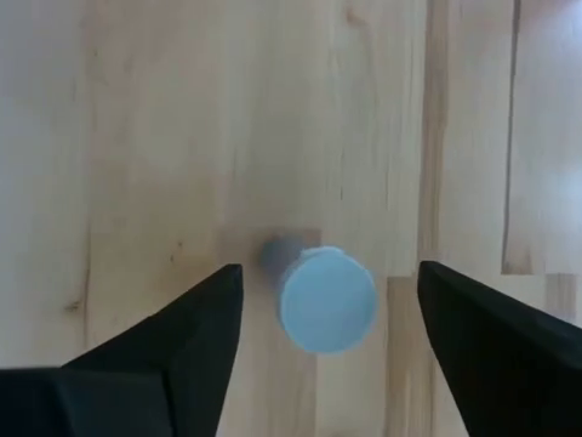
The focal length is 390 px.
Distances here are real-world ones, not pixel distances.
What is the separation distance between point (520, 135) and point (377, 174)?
71 millimetres

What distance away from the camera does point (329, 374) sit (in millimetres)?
155

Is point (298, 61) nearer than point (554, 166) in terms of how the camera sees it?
Yes

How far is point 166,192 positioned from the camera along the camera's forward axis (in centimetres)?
14.1

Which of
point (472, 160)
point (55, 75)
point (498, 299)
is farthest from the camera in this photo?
point (472, 160)

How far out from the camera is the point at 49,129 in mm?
133

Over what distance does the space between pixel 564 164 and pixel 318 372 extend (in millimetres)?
144

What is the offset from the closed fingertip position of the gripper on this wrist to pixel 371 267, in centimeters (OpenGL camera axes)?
(1.9, -0.1, -4.8)

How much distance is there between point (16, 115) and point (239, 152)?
0.07 meters

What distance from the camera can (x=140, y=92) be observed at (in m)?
0.14

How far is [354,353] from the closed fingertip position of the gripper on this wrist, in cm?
6.1

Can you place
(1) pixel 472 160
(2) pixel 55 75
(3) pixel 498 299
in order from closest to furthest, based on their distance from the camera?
(3) pixel 498 299 < (2) pixel 55 75 < (1) pixel 472 160

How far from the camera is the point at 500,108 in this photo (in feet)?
0.55

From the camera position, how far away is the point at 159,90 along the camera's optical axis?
0.14 meters

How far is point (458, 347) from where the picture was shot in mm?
85

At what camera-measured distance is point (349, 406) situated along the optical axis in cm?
15.7

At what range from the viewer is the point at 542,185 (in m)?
0.17

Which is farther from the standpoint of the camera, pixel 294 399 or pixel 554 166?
pixel 554 166

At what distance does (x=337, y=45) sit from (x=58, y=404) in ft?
0.49

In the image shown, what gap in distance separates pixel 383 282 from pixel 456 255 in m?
0.04

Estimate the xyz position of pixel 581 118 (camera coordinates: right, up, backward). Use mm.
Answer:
(134, 46, -177)

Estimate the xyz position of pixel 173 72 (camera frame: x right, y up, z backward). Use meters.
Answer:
(-0.041, 0.052, -0.141)

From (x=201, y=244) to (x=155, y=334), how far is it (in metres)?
0.08

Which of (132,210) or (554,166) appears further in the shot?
(554,166)

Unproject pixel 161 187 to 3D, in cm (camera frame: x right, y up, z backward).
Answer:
(-4.5, 1.1, -14.1)

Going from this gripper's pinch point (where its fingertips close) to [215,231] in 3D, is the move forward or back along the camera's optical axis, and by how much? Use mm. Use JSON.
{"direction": "forward", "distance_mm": 36}

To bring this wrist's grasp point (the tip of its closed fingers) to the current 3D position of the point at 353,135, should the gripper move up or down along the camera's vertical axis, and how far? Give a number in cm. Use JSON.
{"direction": "up", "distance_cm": 5.1}
